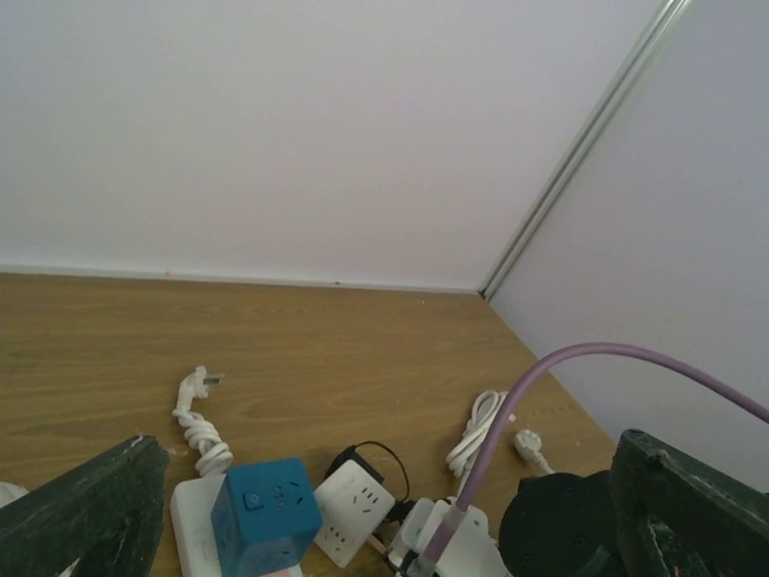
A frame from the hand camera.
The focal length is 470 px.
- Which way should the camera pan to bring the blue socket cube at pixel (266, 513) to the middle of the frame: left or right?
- Left.
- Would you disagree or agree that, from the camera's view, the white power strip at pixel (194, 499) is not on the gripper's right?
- Agree.
